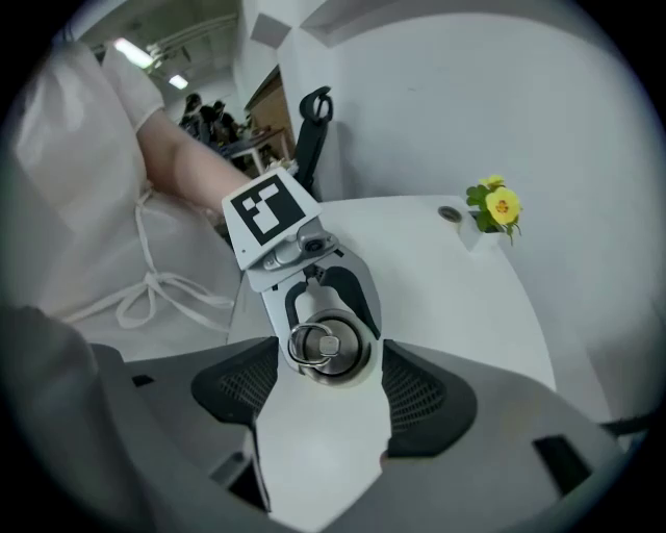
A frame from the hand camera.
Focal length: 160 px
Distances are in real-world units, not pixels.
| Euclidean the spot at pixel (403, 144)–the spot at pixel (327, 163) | 583 mm. |
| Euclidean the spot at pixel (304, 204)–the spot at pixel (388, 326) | 208 mm. |
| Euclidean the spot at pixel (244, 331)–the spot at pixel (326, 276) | 195 mm. |
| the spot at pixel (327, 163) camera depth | 983 mm. |
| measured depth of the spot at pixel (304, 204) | 145 mm. |
